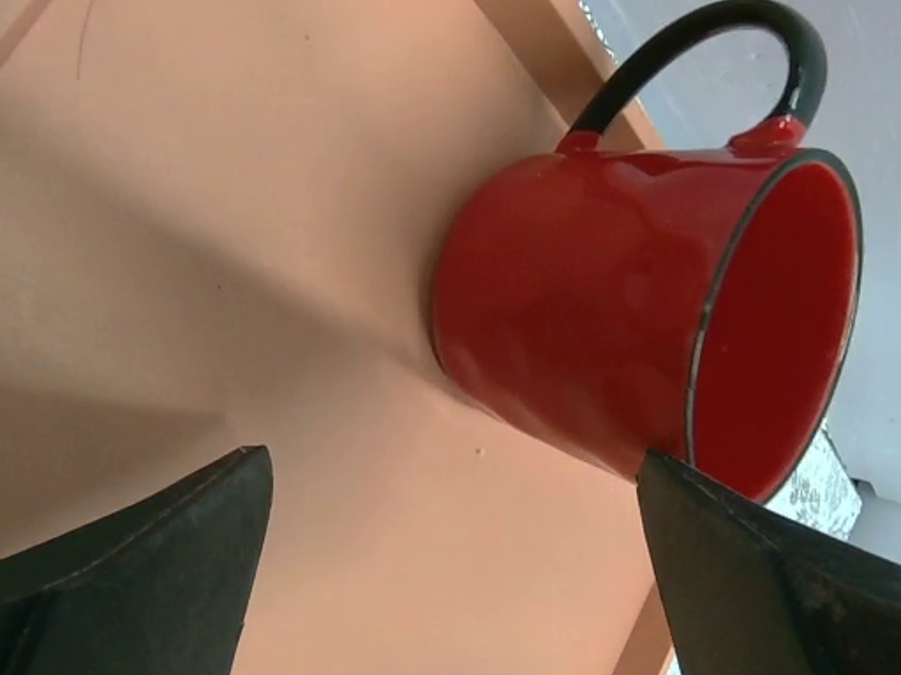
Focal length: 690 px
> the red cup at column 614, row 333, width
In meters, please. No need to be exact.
I'd put it at 0.10 meters.
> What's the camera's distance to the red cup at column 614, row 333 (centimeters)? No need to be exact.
I'd estimate 15 centimeters.
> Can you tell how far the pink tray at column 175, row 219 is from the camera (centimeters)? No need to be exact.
I'd say 15 centimeters.
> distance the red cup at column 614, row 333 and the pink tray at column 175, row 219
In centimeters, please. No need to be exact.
Around 10 centimeters.
